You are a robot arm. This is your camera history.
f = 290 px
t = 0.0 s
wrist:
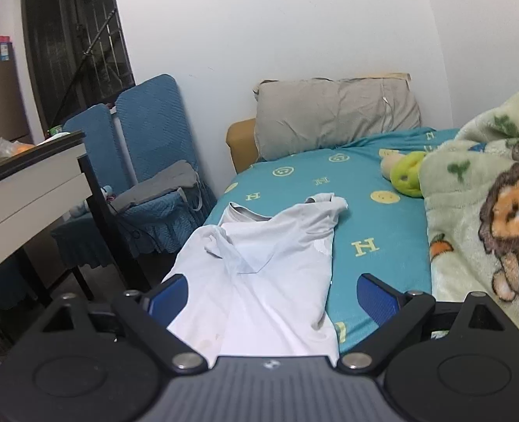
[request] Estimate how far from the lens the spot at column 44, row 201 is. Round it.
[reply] 0.59 m.
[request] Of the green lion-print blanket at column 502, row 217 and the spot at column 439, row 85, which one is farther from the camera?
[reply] The spot at column 439, row 85.
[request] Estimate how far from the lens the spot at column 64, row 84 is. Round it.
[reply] 1.42 m.
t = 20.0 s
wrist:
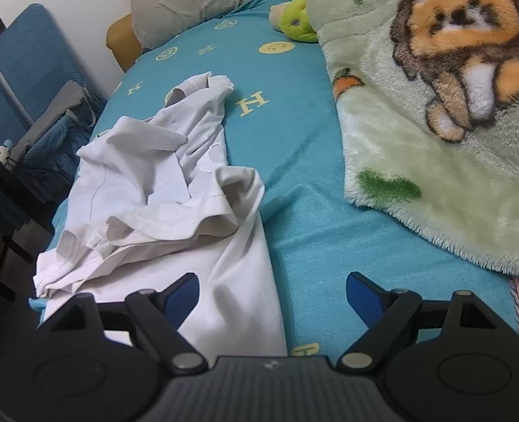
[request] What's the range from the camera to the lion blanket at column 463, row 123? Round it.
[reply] 0.18 m.
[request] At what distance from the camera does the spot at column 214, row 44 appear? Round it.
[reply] 0.63 m.
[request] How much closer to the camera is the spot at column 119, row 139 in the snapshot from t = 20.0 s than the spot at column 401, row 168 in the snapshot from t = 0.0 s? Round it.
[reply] 0.34 m.
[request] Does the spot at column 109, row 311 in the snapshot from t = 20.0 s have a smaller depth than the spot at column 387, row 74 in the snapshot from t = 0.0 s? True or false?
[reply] True.
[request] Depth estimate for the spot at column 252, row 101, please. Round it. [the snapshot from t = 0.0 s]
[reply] 1.27 m.
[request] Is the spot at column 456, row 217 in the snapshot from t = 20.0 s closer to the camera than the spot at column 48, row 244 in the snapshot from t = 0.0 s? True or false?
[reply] True.
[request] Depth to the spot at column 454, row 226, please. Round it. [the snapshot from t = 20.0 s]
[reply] 0.17 m.
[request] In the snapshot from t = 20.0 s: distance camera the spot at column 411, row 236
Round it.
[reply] 0.19 m.
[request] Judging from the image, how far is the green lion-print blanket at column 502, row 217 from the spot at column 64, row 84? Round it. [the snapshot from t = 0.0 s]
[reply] 2.11 m.
